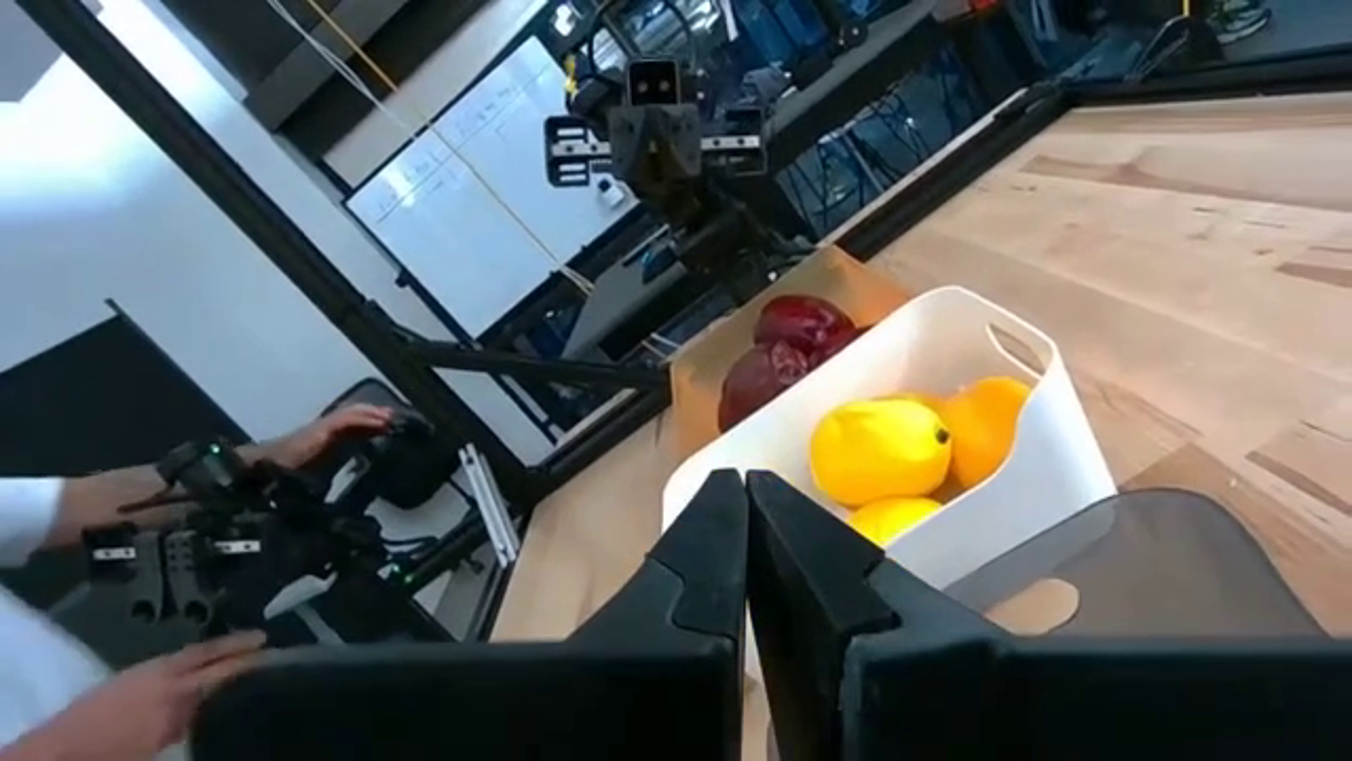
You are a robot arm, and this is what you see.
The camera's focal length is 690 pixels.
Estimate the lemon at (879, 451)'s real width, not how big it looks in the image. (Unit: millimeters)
43 millimetres
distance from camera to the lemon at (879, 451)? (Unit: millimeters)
299 millimetres
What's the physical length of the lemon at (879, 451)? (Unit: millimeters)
63 millimetres
